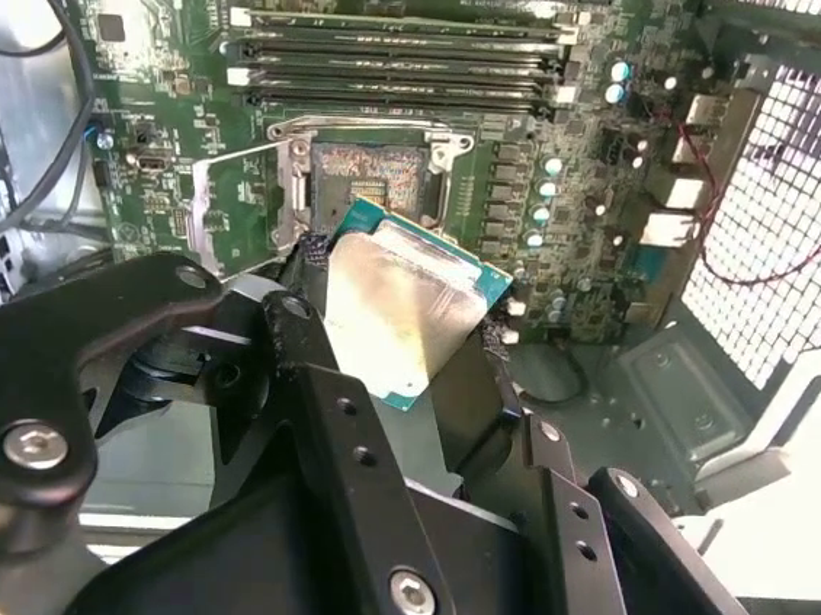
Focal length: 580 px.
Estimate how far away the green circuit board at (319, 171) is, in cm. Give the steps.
Actual size ~ 28.2 cm
Edge pixels: (95, 171), (645, 171)
Size in the image = 645 - 95 = 550 px
Distance = focal length * actual size / size in the image = 580 * 28.2 / 550 = 29.7 cm
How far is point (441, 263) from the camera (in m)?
0.139
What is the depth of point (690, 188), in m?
0.270
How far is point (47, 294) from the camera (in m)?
0.081
